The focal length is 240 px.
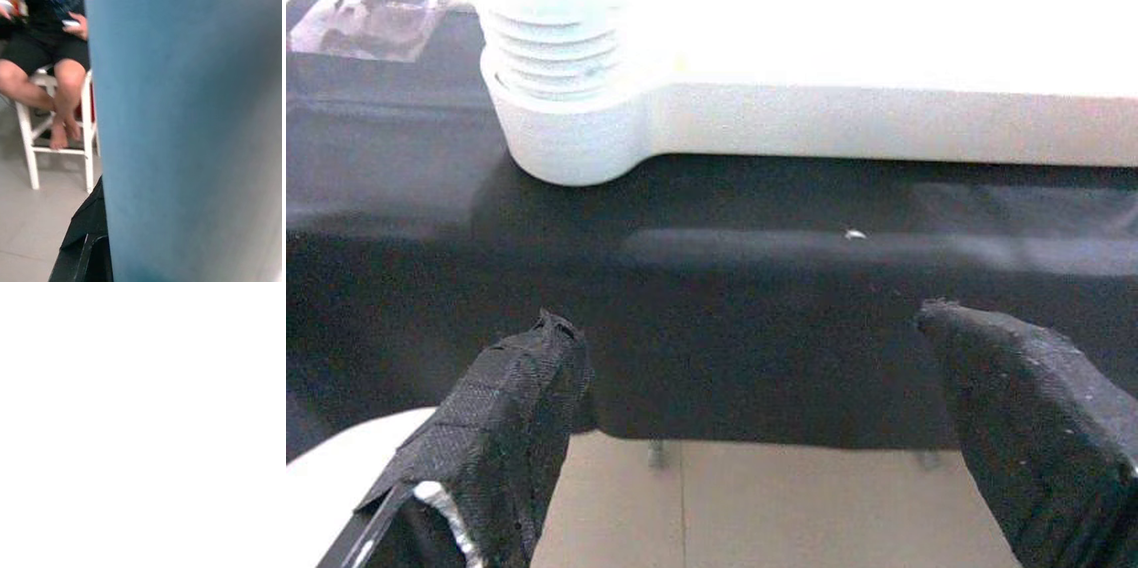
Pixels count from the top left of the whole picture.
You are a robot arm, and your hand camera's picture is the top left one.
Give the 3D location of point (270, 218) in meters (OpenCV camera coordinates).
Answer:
(0.030, 0.018, 0.054)

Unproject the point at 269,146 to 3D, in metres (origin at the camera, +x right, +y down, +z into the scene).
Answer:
(0.027, 0.001, 0.048)

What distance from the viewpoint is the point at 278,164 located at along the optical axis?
0.05 m

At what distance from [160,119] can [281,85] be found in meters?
0.03

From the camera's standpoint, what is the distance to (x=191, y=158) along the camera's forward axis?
50 mm

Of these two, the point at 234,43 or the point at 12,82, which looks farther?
the point at 12,82

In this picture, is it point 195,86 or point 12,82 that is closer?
point 195,86

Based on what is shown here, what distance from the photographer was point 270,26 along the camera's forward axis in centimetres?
4.3

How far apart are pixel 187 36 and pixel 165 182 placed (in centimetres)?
3.1

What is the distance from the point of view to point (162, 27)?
0.147 feet

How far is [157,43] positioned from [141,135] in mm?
19

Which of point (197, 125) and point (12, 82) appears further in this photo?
point (12, 82)

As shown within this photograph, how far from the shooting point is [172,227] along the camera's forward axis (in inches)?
2.20

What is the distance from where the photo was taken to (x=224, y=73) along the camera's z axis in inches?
1.76

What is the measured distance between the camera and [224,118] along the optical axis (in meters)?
0.05

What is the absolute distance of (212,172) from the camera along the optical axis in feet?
0.17
